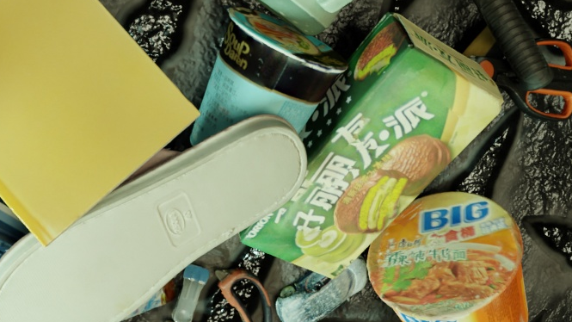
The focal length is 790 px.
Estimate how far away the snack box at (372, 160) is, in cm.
69.7
